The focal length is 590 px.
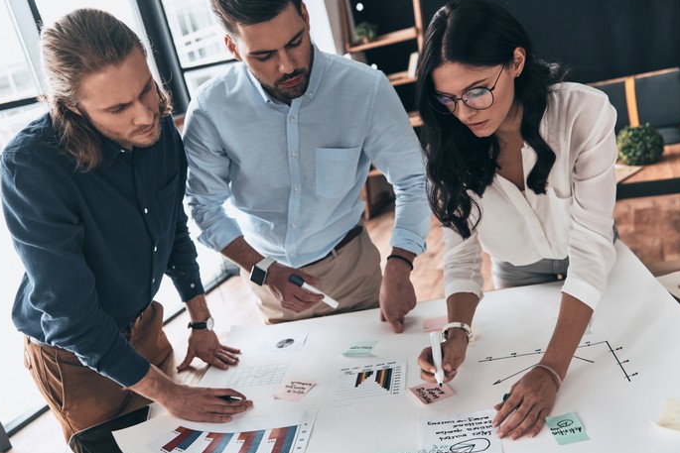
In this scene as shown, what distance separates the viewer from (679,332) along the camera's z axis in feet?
4.05

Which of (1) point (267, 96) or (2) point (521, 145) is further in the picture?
(1) point (267, 96)

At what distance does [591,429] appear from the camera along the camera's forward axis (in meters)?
1.04

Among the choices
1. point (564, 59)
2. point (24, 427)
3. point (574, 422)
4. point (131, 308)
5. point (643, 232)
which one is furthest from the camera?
point (564, 59)

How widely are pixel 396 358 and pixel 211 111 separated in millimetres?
863

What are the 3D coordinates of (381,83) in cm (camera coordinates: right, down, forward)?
(12, -41, 170)

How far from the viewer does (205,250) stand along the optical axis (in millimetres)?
4298

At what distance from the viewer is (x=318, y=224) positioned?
1728 millimetres

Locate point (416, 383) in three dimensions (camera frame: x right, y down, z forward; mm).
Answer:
(169, 346, 1299)

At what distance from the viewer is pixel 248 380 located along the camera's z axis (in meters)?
1.48

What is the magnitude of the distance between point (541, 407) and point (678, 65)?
411cm

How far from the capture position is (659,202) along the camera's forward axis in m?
4.11

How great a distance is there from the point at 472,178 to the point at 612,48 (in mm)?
3643

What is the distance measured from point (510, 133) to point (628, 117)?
3.27m

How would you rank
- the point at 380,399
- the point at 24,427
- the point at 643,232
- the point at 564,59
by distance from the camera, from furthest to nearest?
the point at 564,59 → the point at 643,232 → the point at 24,427 → the point at 380,399

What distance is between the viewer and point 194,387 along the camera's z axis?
1.45 meters

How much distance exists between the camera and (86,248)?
136 cm

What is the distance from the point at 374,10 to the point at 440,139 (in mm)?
4094

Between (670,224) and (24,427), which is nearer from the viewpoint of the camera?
(24,427)

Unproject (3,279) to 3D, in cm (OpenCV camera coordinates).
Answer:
(-168, 26, 292)

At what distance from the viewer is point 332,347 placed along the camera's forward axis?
5.05 feet

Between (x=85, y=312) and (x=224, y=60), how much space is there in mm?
3528

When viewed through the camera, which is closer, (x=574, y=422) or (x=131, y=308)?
(x=574, y=422)
